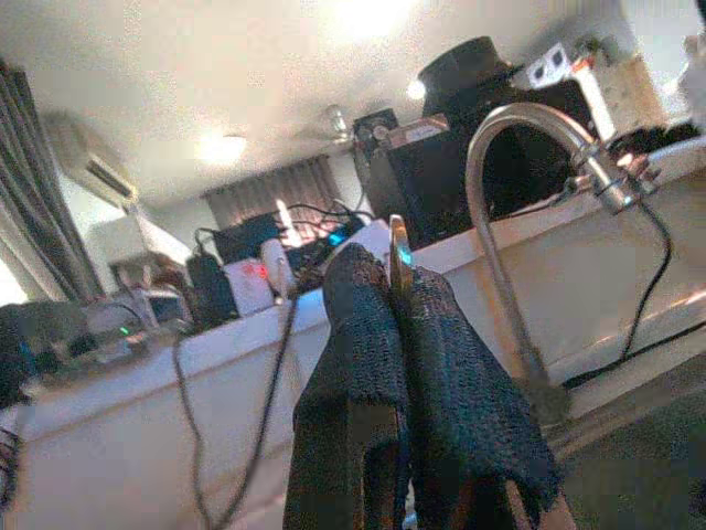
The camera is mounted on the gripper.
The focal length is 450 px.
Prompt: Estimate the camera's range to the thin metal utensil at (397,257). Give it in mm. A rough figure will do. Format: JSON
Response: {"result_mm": 95}

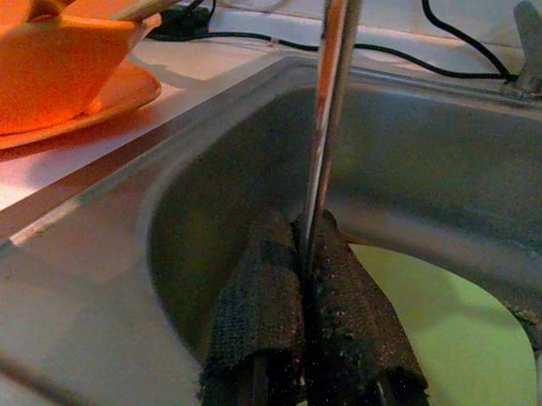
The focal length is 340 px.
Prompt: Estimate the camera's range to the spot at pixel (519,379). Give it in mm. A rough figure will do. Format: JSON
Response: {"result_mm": 260}

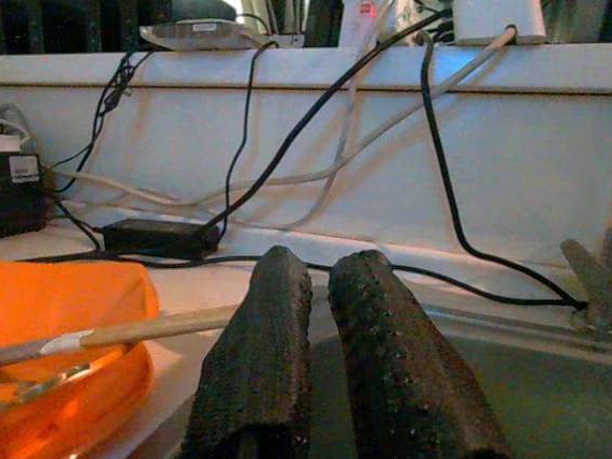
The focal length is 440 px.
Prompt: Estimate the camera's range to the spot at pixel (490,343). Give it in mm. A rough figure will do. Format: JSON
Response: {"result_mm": 354}

